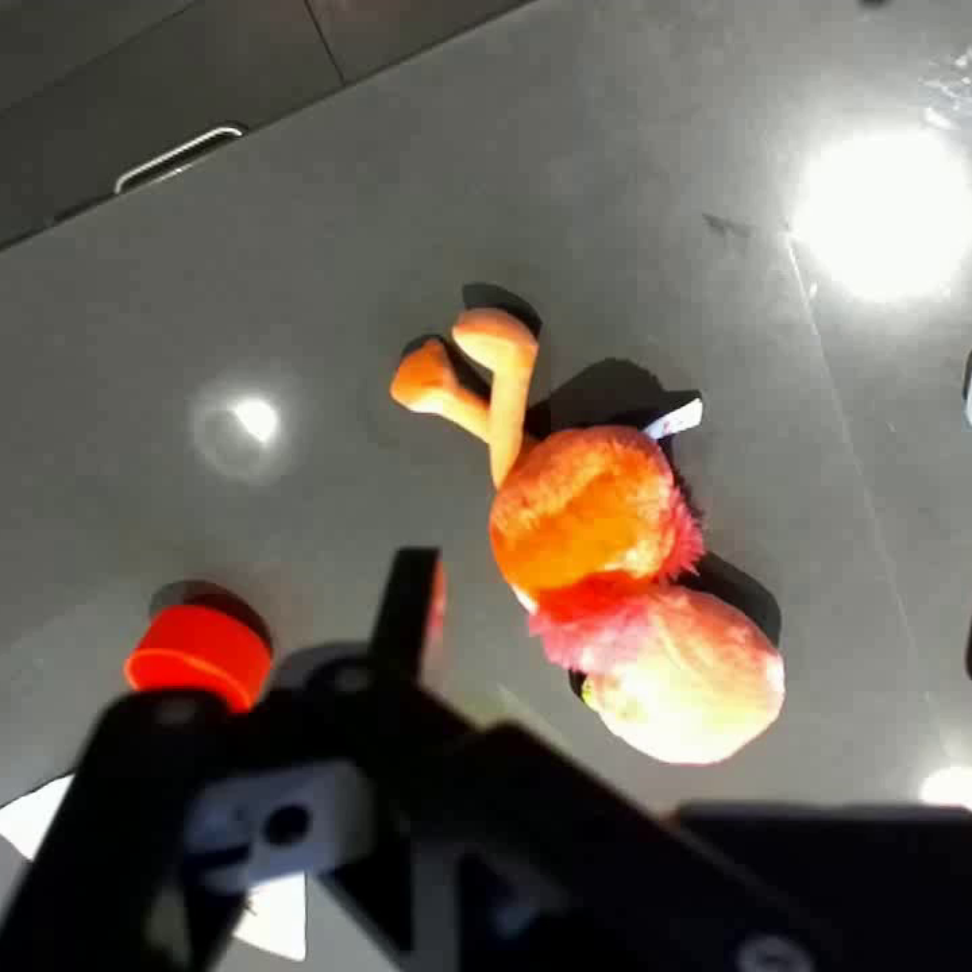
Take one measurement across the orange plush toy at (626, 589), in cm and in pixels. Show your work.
Physical size ≈ 21.7 cm
Edges: (462, 315), (726, 757)
Size in pixels = √((726 - 462)² + (757 - 315)²) = 515 px
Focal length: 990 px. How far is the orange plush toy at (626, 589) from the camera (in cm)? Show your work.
Depth = focal length × physical size / size in pixels = 990 × 21.7 / 515 = 41.7 cm
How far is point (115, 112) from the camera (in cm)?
135.5
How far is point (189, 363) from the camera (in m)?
0.47
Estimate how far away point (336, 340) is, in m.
0.45
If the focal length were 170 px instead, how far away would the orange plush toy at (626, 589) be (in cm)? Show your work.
Depth = focal length × physical size / size in pixels = 170 × 21.7 / 515 = 7.2 cm
